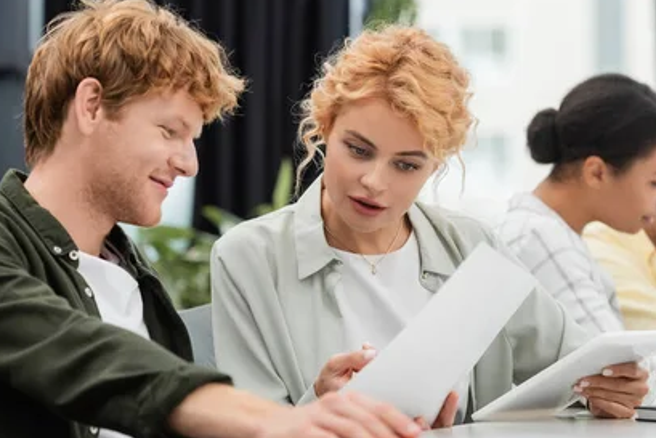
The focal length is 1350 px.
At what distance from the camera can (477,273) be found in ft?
5.19

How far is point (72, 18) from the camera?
203cm

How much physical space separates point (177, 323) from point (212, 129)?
392 centimetres

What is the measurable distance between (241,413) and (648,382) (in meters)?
0.94

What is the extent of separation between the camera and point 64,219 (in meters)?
1.94

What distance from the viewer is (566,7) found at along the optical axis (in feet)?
18.7

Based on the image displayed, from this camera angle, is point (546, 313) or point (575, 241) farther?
point (575, 241)

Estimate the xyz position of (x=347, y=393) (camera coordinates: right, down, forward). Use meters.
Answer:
(0.02, 0.19, 1.46)

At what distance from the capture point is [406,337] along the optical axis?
5.06ft

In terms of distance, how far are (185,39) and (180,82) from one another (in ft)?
0.22

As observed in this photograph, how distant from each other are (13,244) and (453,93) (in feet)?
2.69

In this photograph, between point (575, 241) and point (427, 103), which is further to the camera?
point (575, 241)

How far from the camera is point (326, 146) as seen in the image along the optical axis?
7.52 ft

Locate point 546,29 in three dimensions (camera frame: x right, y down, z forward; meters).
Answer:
(0.93, -0.81, 5.72)

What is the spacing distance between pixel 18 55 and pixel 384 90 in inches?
133

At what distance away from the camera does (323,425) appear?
4.67ft

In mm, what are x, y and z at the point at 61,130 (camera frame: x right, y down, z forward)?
(-389, -129, 1991)

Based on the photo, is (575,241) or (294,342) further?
(575,241)

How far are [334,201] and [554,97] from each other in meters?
3.62

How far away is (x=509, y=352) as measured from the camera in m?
2.24

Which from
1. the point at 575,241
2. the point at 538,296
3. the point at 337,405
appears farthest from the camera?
the point at 575,241

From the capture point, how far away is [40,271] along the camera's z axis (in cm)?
178

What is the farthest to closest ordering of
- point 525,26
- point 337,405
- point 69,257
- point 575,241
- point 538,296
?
point 525,26, point 575,241, point 538,296, point 69,257, point 337,405
